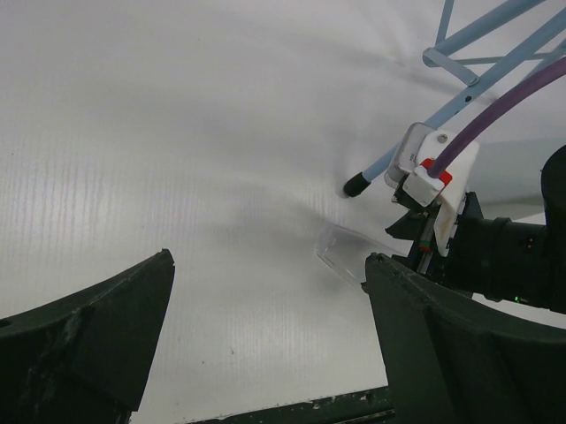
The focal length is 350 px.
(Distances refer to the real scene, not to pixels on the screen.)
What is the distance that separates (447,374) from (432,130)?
0.570 feet

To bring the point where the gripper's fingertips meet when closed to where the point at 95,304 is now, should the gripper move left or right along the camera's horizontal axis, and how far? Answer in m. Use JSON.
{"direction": "left", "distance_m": 0.042}

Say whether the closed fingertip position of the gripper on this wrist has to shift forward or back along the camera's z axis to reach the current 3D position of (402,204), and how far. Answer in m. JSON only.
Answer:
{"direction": "forward", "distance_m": 0.071}

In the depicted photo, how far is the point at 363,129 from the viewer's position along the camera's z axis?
406 millimetres

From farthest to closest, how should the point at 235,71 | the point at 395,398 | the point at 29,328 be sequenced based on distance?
the point at 235,71 → the point at 395,398 → the point at 29,328

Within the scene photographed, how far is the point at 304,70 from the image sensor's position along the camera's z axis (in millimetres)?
374

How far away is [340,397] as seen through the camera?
1.197 feet

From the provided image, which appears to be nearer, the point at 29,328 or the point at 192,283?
the point at 29,328

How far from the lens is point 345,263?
37.3 centimetres

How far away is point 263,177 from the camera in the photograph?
338 millimetres

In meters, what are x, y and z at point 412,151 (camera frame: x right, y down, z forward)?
(0.077, -0.039, 0.207)

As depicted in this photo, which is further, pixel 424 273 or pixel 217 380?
pixel 217 380

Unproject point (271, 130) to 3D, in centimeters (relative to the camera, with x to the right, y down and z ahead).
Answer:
(-1.3, -8.6, 34.8)

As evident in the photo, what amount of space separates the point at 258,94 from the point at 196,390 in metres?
0.278

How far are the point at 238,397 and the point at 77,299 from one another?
0.256 m

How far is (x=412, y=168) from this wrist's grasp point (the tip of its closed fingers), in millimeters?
108

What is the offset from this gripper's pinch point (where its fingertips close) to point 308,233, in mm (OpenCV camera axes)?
(30, -1, 206)

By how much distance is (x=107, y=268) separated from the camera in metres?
0.267

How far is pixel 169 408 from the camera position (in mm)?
277

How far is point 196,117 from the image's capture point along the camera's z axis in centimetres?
31.2

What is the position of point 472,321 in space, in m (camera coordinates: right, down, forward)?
(0.041, 0.023, 0.074)

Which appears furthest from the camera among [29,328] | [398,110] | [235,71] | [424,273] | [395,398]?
[398,110]

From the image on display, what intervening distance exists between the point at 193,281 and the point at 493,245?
0.761 ft

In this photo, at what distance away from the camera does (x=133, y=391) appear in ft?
0.354

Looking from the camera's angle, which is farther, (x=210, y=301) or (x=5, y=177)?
(x=210, y=301)

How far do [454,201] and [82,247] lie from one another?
0.261 m

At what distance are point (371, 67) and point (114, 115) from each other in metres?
0.301
